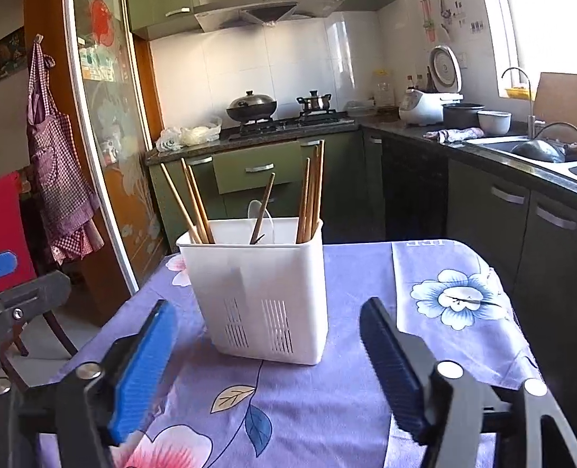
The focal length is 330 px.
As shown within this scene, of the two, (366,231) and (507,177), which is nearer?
(507,177)

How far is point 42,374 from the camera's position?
3.943 feet

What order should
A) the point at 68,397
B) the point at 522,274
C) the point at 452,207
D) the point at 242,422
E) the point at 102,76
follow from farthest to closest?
the point at 102,76 > the point at 452,207 > the point at 522,274 > the point at 242,422 > the point at 68,397

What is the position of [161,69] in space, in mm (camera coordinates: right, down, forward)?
(-902, -1191, 2016)

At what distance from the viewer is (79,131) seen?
43.50 inches

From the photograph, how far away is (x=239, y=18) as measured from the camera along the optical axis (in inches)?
71.55

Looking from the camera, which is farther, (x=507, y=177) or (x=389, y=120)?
(x=389, y=120)

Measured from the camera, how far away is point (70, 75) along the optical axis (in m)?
0.991

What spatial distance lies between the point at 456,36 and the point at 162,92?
6.507ft

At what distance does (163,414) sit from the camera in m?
0.286

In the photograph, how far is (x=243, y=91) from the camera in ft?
7.083

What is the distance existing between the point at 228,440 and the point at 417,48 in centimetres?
226.4

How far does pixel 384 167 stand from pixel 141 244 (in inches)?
51.88

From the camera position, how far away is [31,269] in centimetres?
109.1

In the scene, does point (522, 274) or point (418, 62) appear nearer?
point (522, 274)

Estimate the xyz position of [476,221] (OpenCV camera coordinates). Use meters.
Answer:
(0.600, -0.035, 0.913)

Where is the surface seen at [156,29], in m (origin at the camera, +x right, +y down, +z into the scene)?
(-0.846, -1.346, 1.706)

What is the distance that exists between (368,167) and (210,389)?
1.714 m

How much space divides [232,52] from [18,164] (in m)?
2.108

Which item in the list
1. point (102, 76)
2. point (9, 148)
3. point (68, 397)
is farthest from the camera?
point (9, 148)

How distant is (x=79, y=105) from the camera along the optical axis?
1.038 m

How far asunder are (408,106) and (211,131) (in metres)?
1.207

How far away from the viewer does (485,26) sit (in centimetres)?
115.1
